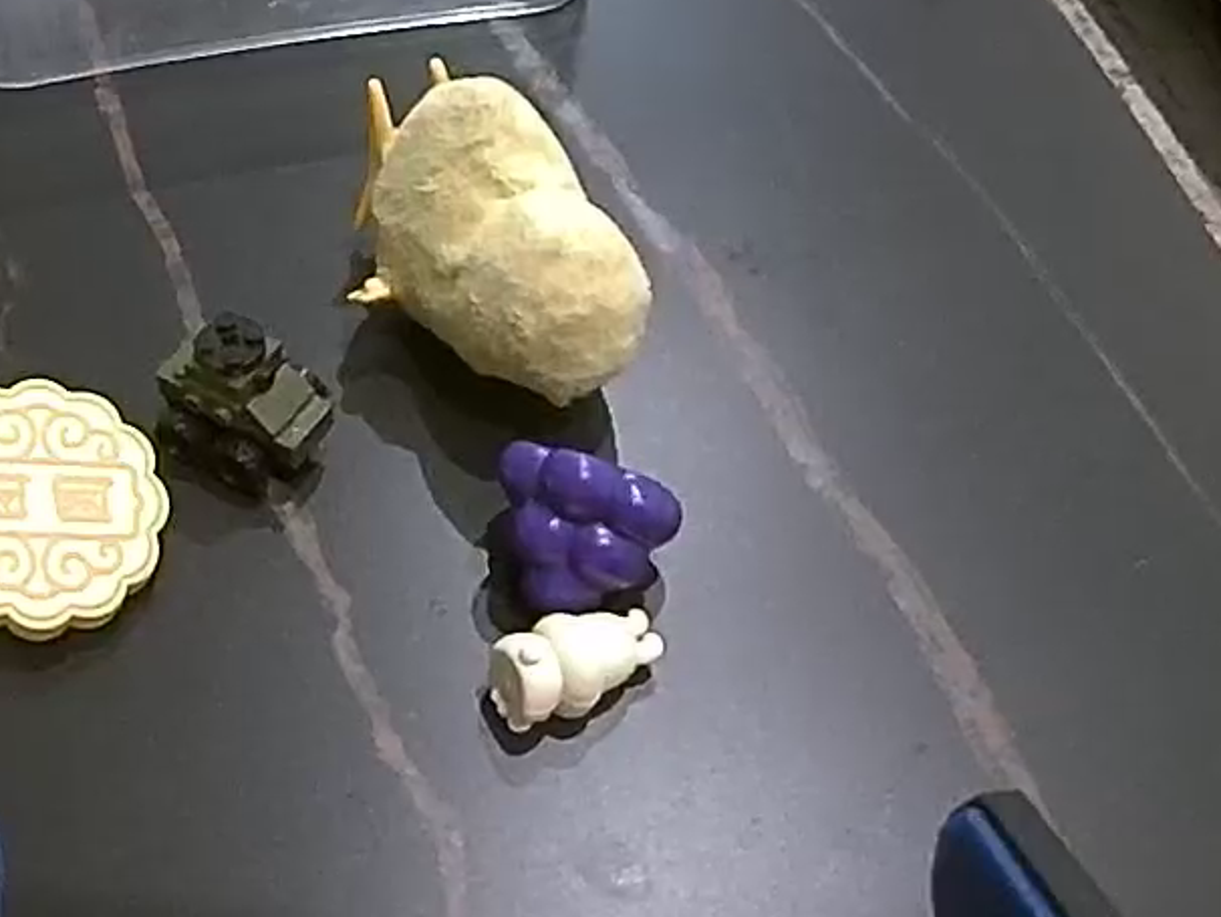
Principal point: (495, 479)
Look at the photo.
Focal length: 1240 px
Give the 3D coordinates of the tiny olive tank relative to the camera origin, in centimeters, with the axis convention x right, y down, z forward.
(-4.7, -0.8, 26.7)
Give the lumpy yellow plush's coordinates in the camera frame, in centimeters, with axes x right, y down, z forward.
(1.0, -3.9, 26.1)
What is the position of the pale yellow mooncake-shaped disc in centimeters, measured from the camera along the axes x right, y down, z forward?
(-8.9, 1.5, 25.1)
